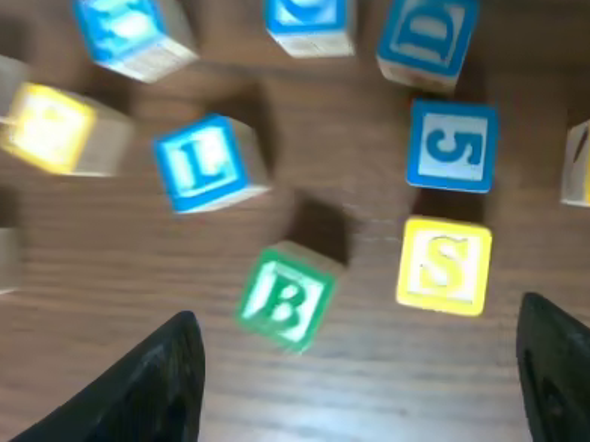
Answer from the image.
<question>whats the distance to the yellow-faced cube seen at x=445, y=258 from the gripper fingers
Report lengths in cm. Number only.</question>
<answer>8.4</answer>
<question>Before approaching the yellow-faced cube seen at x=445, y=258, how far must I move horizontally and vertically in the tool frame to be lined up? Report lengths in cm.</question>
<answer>right by 3.5, down by 2.9</answer>
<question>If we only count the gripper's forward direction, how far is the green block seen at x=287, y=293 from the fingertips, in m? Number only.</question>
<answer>0.072</answer>
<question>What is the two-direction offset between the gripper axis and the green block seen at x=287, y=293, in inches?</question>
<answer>left by 0.8, down by 1.8</answer>
